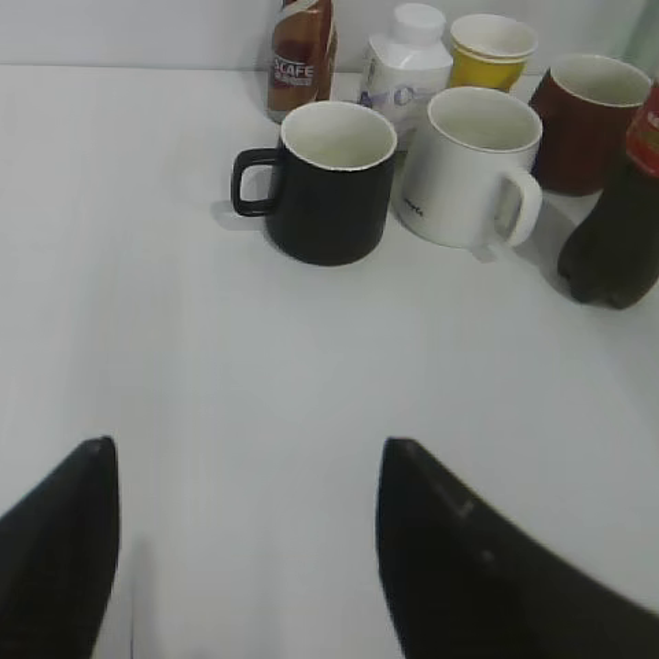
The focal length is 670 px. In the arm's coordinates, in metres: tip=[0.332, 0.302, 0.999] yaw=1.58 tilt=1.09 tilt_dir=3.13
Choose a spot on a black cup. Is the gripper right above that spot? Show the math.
Black cup: at (327, 205)
Where the gripper would land: below the image
Gap right in the image ≈ 0.069 m
Gap up in the image ≈ 0.292 m
Image right, in the arm's axes = (cos(yaw), sin(yaw)) = (cos(1.58), sin(1.58)) = (-0.009, 1.000)
Image up, in the arm's axes = (-sin(yaw), cos(yaw)) = (-1.000, -0.009)
Move = gap right · image right + gap up · image up = 0.069 · (-0.009, 1.000) + 0.292 · (-1.000, -0.009) = (-0.293, 0.066) m
Goal = tip + move = (0.332, 0.302) + (-0.293, 0.066) = (0.039, 0.368) m
Length of the move = √((-0.293)² + 0.066²) = 0.300 m
Lined up (within 0.02 m)? 0.300 ≥ 0.02, so no
